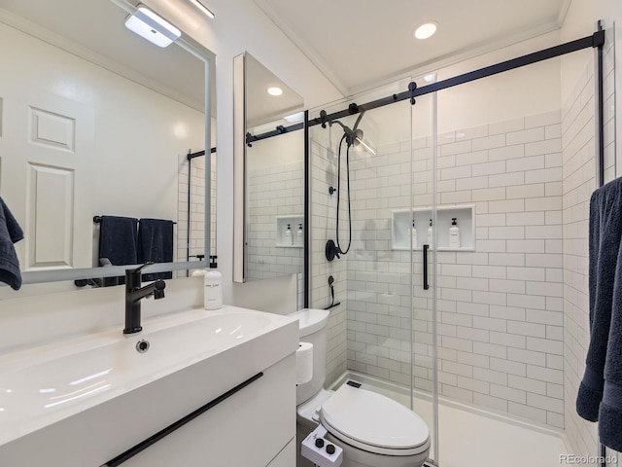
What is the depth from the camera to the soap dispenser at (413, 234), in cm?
206.1
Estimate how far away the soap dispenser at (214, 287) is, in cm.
117.4
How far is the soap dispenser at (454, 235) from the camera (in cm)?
213.1
